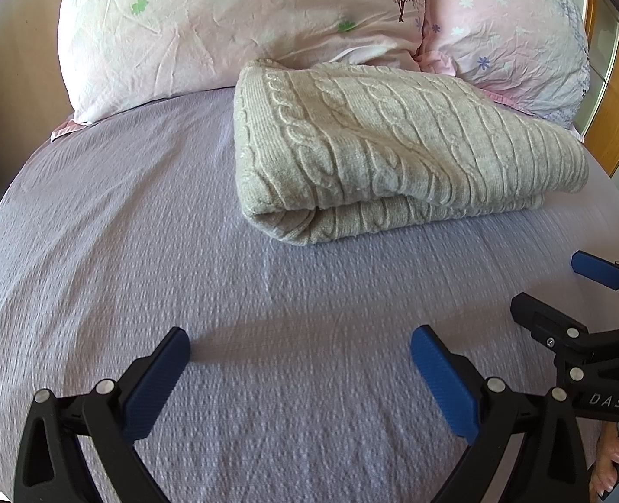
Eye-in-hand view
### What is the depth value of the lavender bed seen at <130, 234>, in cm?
The lavender bed seen at <130, 234> sits about 13.5 centimetres away.

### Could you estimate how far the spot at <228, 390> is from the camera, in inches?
Roughly 3.7 inches.

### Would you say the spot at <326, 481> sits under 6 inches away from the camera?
yep

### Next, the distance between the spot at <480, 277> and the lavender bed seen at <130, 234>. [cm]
Roughly 20.9 centimetres.

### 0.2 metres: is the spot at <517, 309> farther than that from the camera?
nope

